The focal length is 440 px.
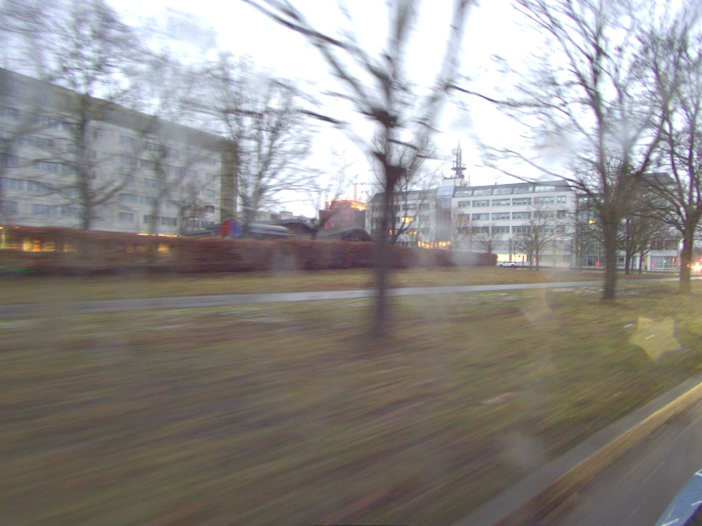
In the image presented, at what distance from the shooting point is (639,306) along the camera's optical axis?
12705 mm

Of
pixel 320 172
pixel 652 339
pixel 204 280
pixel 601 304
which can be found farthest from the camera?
pixel 320 172

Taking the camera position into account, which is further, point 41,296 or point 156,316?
point 41,296

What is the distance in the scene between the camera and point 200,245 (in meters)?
21.9

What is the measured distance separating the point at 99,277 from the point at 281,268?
11.3m

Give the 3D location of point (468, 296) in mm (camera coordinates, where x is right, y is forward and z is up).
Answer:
(4052, 14865, -1087)

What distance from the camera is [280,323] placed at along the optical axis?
8469 millimetres

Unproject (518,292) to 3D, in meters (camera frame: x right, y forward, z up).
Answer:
(6.67, 17.19, -1.13)

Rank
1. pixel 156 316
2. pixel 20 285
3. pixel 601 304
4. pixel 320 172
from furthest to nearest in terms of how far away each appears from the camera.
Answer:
pixel 320 172, pixel 20 285, pixel 601 304, pixel 156 316

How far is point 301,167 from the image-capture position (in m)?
27.7

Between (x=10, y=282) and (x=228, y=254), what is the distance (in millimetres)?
9687

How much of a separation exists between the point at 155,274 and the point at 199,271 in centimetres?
262

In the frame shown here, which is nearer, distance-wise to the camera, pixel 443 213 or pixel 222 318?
pixel 222 318

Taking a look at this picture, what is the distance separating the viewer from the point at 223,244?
74.8ft

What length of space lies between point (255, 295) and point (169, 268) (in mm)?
10014

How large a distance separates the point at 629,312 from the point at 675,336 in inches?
127

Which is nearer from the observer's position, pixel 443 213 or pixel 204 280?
pixel 204 280

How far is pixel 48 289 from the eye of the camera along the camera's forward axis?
42.1ft

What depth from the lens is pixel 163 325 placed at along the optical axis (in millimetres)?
7809

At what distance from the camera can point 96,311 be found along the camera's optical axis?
29.7 feet

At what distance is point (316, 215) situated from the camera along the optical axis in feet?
118

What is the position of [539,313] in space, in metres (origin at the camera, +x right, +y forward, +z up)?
(4.68, 10.72, -1.20)

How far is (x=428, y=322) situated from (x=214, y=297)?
6482 millimetres
